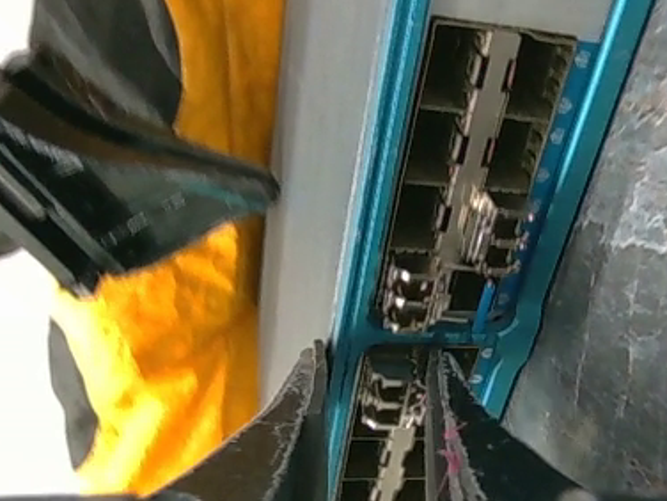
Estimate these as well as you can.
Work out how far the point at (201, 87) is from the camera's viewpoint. 0.379 m.
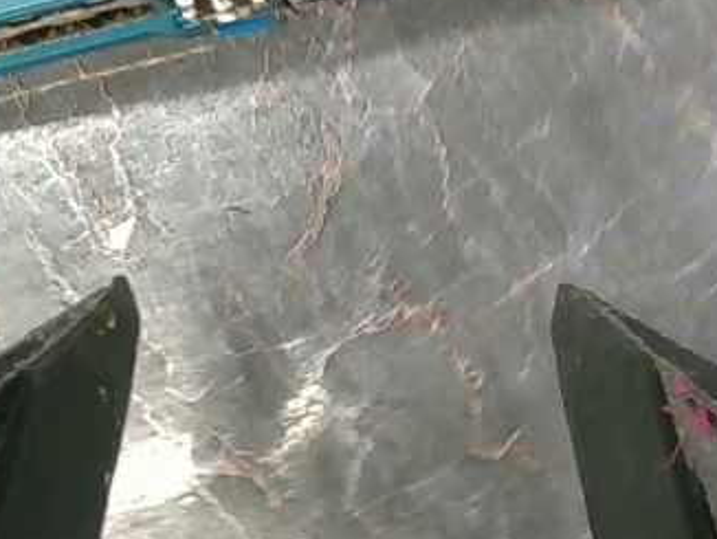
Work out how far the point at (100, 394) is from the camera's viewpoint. 0.128 m.
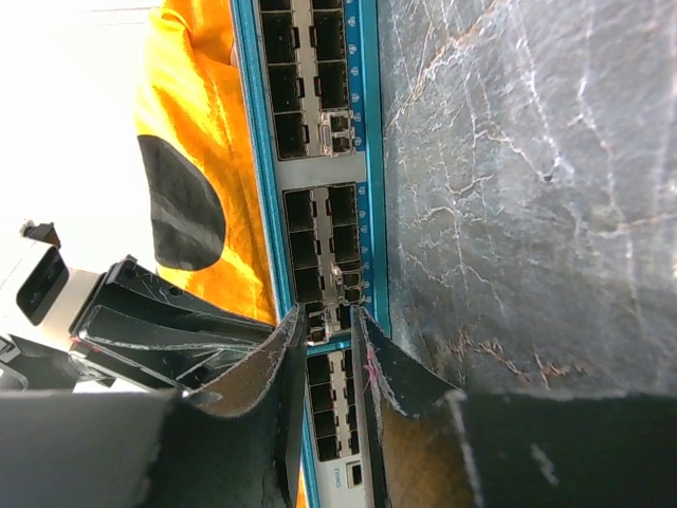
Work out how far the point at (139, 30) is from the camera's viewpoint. 0.647 m.
